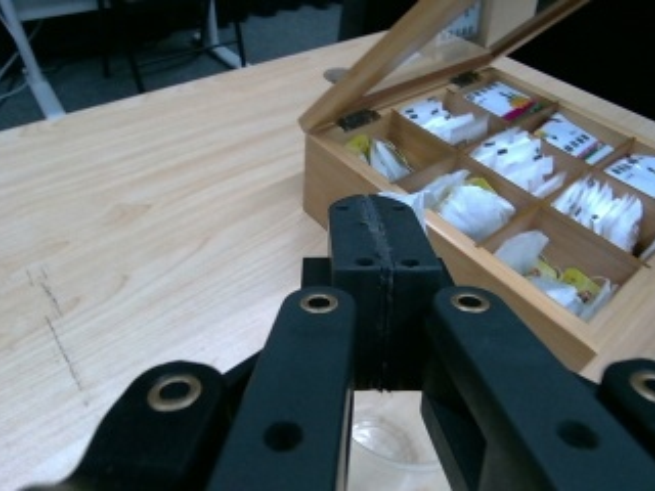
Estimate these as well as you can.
Looking at this photo, what's the depth of point (273, 39)?
Around 232.1 cm

does the box at (332, 174) sit closer to the lens than point (267, 164) does
Answer yes or no.
Yes

how far point (369, 86) from point (295, 117)
Around 21.6 cm

Measure how far point (455, 105) and the box at (332, 174) are from each other.
Around 14.7 cm

What's the as-the-crow-flies distance from point (545, 279) to point (267, 164)?
Around 25.9 cm

How much farther than point (545, 279) is point (295, 117) from the camera?
Around 20.0 cm

Distance between point (273, 39) and point (95, 344) please
Around 234.2 cm

